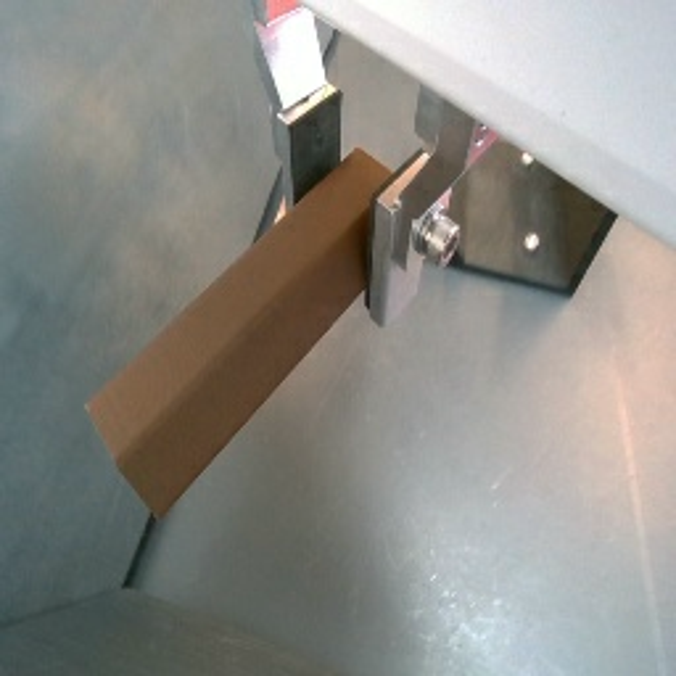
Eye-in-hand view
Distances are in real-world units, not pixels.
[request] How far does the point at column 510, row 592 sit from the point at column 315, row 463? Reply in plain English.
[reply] The 3D distance between the point at column 315, row 463 and the point at column 510, row 592 comes to 11.0cm.
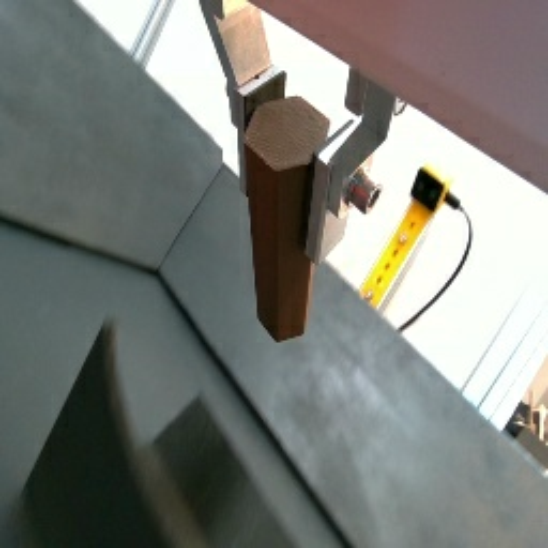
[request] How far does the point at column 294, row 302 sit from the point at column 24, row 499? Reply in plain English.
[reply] The 3D distance between the point at column 24, row 499 and the point at column 294, row 302 comes to 14.4cm.
